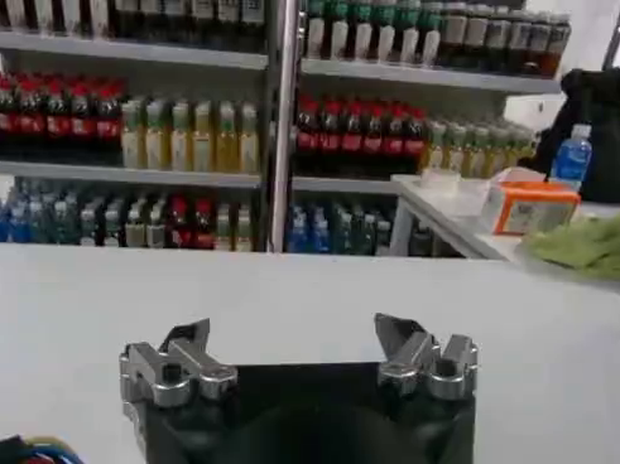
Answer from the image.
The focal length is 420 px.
Quick one: depth of the spot at pixel [91, 160]?
Options: 1.25 metres | 0.70 metres
-> 1.25 metres
How far off is the spot at pixel [418, 196] from whoever took this picture?
Options: 0.65 metres | 1.06 metres
-> 1.06 metres
What distance is the spot at pixel [158, 323] from the camera at?
Options: 0.89 metres | 0.43 metres
-> 0.43 metres
